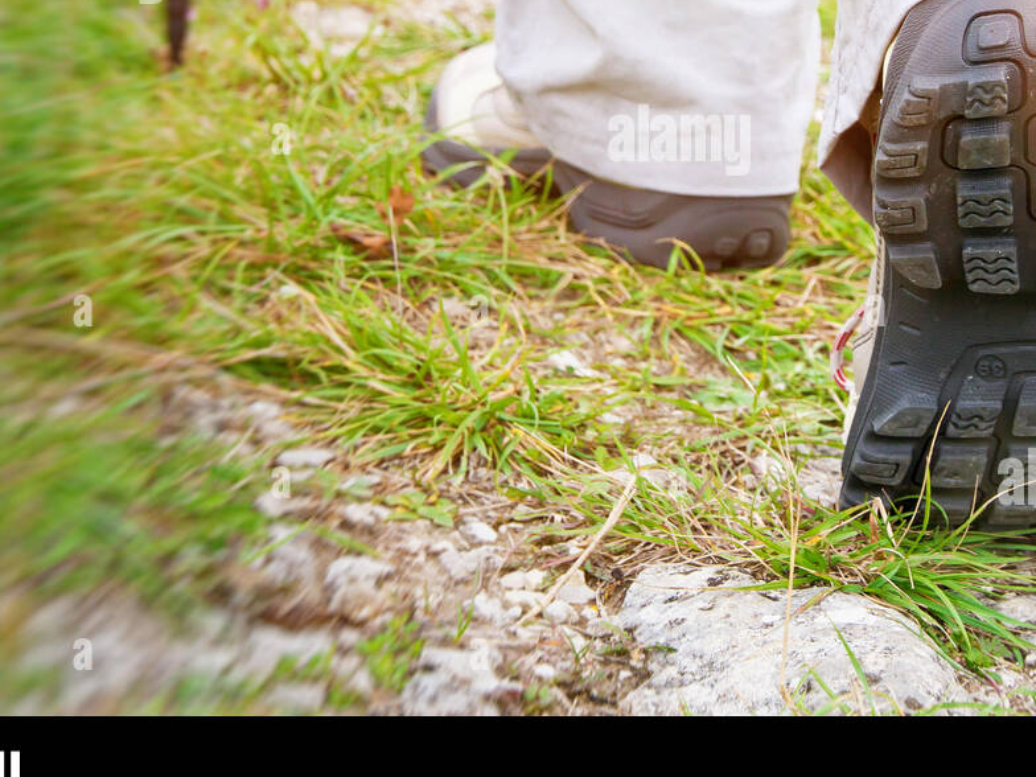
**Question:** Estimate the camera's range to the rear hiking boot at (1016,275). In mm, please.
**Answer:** 552 millimeters

